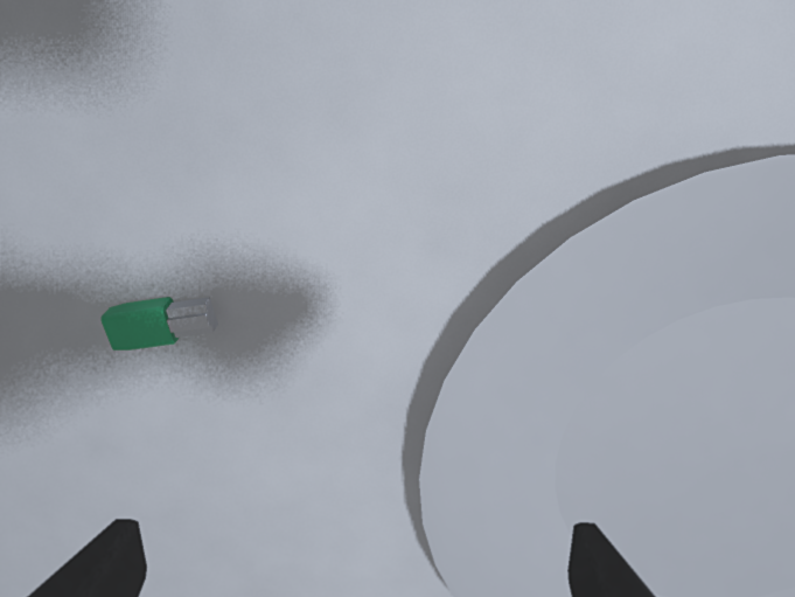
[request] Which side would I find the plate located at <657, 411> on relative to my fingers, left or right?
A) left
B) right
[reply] B
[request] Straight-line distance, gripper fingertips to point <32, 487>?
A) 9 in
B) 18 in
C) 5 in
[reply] A
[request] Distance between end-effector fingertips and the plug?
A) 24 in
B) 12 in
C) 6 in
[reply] C
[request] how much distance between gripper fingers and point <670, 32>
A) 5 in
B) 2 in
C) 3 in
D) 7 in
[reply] D
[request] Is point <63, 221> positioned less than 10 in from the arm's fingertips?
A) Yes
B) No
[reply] A
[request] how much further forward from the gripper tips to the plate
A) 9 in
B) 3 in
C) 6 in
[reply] C
